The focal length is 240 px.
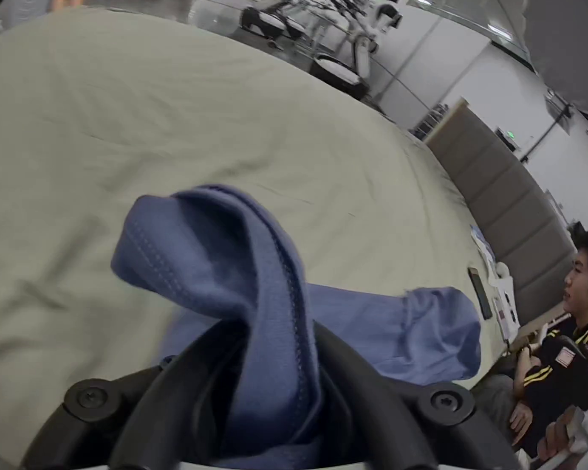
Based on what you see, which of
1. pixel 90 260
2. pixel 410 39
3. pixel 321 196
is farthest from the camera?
pixel 410 39

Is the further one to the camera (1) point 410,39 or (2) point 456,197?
(1) point 410,39

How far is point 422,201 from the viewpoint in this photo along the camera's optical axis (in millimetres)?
698

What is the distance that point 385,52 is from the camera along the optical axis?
301.7 cm

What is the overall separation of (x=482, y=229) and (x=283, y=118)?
40.43 inches

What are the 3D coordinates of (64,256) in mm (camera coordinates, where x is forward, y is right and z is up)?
(157, -211, -30)

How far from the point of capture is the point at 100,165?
0.221 metres

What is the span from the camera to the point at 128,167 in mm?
243

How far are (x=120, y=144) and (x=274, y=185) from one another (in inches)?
9.35

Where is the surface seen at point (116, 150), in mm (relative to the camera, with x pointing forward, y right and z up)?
(244, -232, 104)

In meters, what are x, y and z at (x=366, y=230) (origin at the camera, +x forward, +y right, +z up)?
(0.437, 0.135, 0.006)

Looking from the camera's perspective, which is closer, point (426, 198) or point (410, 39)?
point (426, 198)

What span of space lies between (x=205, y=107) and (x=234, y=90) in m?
0.142

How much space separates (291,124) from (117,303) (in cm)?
50.1

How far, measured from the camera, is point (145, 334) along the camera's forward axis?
6.87 inches

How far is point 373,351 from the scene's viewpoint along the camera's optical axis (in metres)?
0.280

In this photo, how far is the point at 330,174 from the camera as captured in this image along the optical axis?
47.9 centimetres

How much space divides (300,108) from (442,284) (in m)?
0.590

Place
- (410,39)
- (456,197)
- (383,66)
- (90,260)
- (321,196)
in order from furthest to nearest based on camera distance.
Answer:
(383,66) > (410,39) > (456,197) > (321,196) > (90,260)

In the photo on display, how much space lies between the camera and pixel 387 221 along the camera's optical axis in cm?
49.6

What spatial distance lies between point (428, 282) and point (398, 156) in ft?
1.813

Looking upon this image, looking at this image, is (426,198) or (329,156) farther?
(426,198)

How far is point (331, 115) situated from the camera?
0.710m
